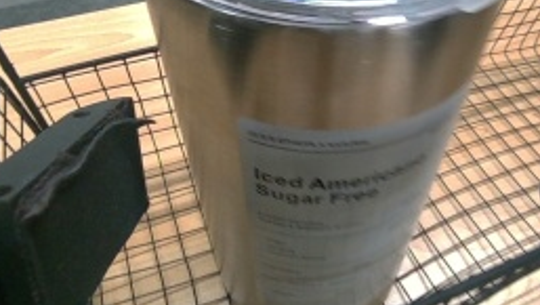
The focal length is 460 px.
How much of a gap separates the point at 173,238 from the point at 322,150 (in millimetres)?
152

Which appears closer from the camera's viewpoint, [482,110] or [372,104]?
[372,104]

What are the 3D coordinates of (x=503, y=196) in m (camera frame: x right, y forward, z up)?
(0.129, 0.242, -0.025)

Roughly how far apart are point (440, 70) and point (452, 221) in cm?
16.3

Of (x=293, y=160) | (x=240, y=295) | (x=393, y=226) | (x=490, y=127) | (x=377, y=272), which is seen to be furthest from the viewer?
(x=490, y=127)

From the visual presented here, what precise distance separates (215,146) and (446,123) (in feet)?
0.192

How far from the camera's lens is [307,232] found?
128 millimetres

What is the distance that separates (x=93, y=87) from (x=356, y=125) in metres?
0.254

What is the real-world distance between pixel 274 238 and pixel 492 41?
27.4cm

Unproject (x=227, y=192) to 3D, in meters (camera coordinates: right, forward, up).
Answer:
(-0.011, 0.128, -0.011)

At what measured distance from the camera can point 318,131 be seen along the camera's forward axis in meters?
0.097

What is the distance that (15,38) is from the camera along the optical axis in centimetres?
34.5

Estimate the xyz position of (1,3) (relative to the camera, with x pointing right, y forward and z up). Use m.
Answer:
(-0.875, 1.551, 0.491)

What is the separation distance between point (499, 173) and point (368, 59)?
0.205 metres

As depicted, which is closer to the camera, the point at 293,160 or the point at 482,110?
the point at 293,160

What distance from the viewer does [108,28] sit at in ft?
1.145

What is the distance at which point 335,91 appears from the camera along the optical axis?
0.089 meters

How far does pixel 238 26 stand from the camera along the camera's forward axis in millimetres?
83

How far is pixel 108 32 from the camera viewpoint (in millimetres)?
345

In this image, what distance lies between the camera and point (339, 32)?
0.078 metres

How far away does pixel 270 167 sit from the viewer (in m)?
0.110

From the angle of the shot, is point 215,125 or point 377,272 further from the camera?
point 377,272

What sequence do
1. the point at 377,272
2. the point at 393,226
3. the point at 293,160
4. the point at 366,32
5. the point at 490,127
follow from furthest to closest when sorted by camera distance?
1. the point at 490,127
2. the point at 377,272
3. the point at 393,226
4. the point at 293,160
5. the point at 366,32
